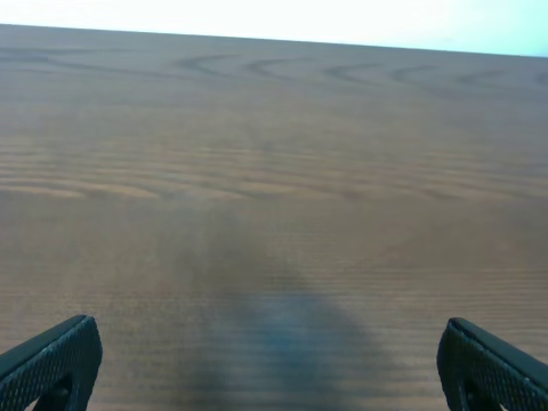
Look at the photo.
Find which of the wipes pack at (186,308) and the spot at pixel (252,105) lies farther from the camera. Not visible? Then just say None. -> None
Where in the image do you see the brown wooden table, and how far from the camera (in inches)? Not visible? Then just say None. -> (242,171), 13.7 in
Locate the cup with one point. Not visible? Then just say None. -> None
